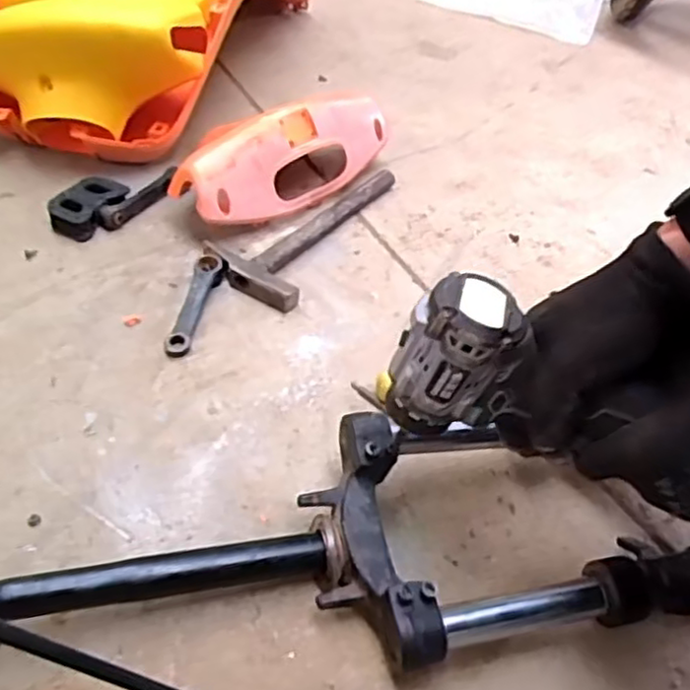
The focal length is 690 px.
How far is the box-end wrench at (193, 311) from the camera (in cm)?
66.4
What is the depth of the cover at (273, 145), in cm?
79.6
